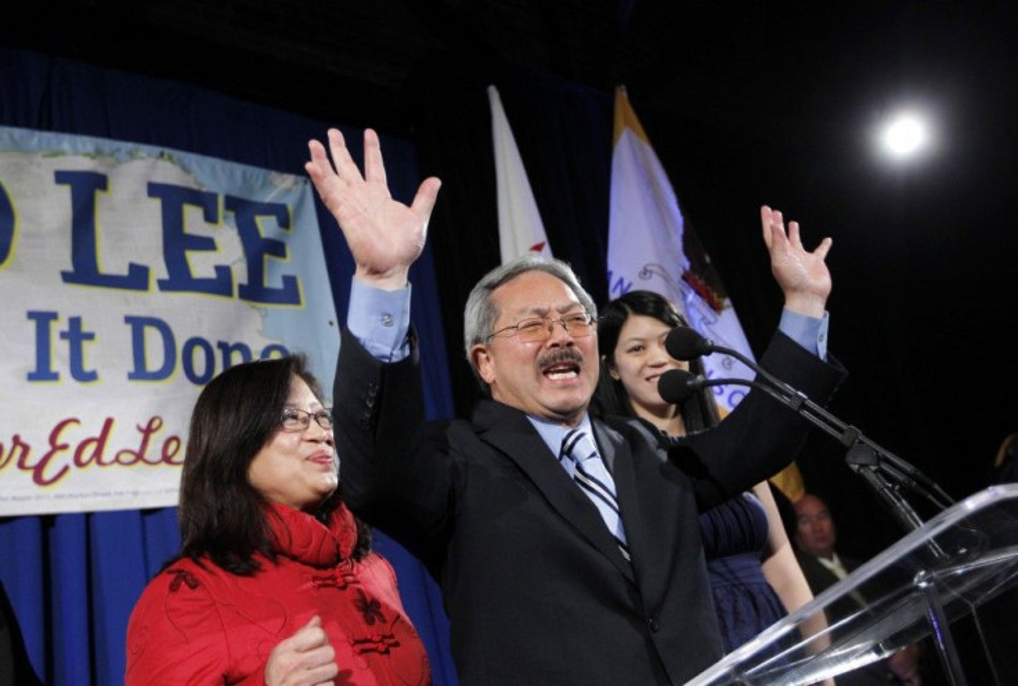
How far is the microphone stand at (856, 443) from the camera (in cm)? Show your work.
Endpoints: (706, 344), (950, 508)
Real size ≈ 41.8 cm
Apparent size = sqrt((950 - 706)^2 + (508 - 344)^2) = 294 px
Focal length ≈ 990 px
Distance from the camera = focal length * real size / apparent size = 990 * 41.8 / 294 = 140.8 cm
